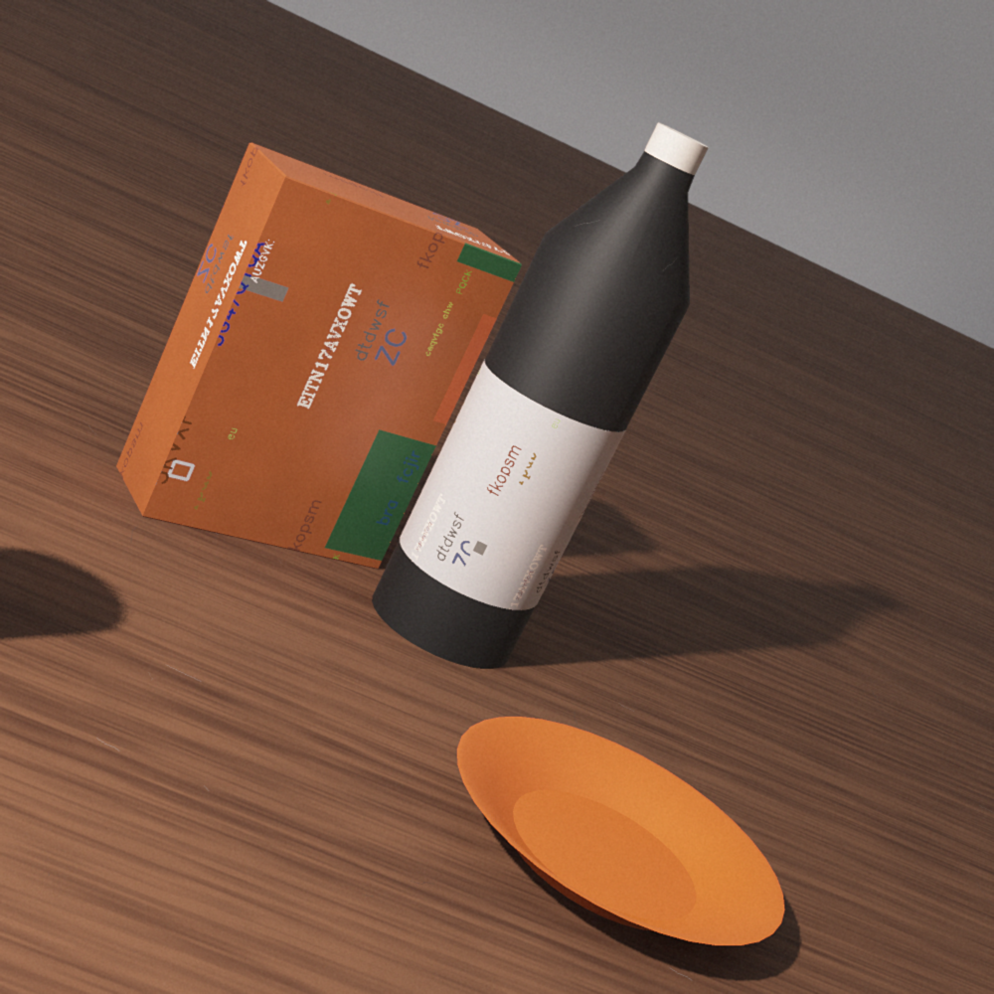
Out of the surface at 177,174 and the bottle at 546,414, the one further from the camera is the surface at 177,174.
The distance between the lens and the plate at 619,832 is 0.78 m.
The distance from the camera to the surface at 134,436 comes out to 0.92 m.
The distance from the camera to the surface at 165,382 comes out to 0.90 m.
A string stretched from the plate at 619,832 to the box at 313,363 would measure 0.31 m.
